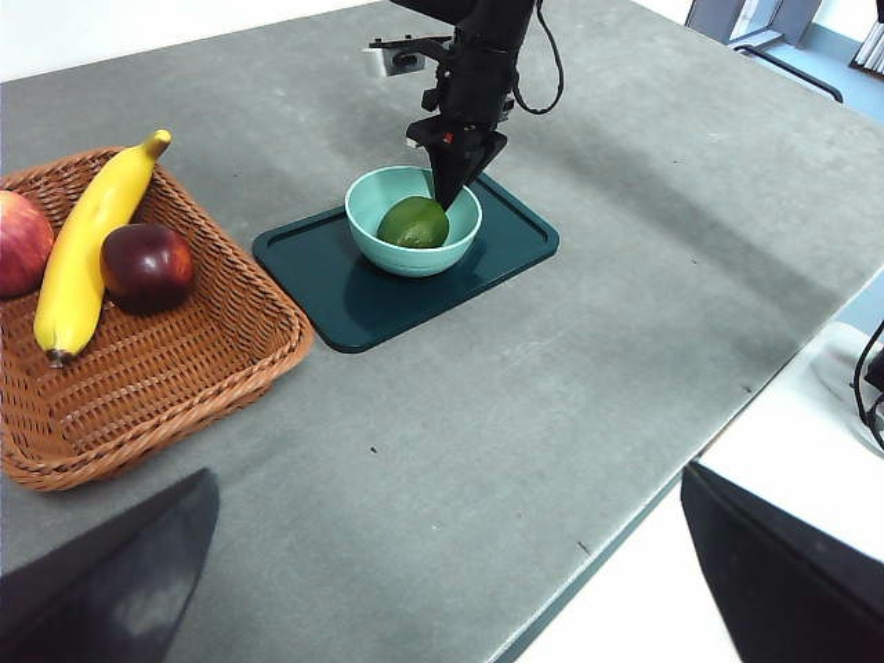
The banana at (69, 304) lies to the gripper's left.
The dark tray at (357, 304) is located 42.4 centimeters from the end effector's fingertips.
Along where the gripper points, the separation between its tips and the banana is 31.8 centimeters.
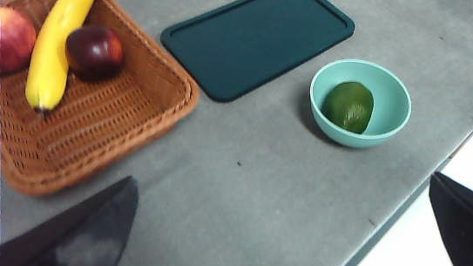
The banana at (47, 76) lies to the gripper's left.
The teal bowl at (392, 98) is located 39.9 centimeters from the end effector's fingertips.
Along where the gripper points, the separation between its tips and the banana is 32.1 centimeters.
